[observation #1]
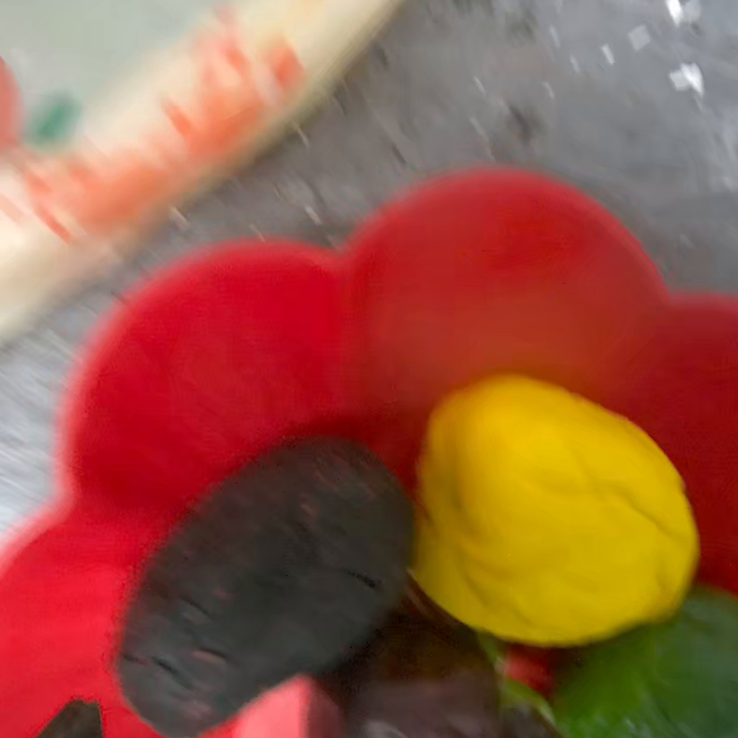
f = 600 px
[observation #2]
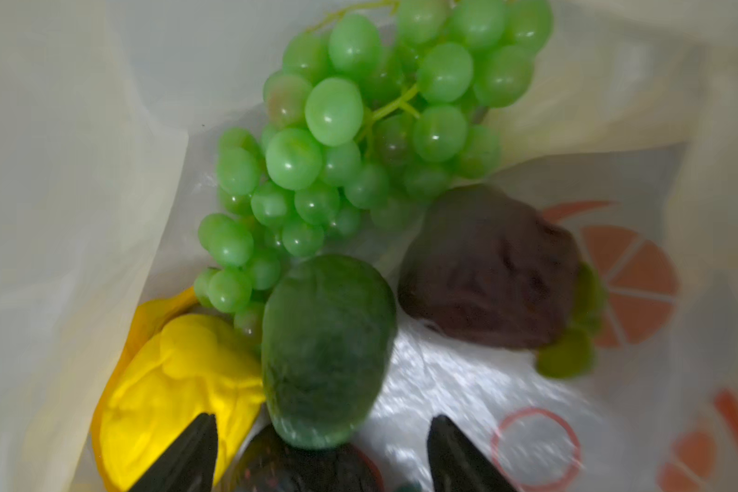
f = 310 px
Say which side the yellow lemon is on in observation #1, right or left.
right

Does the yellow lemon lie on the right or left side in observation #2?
left

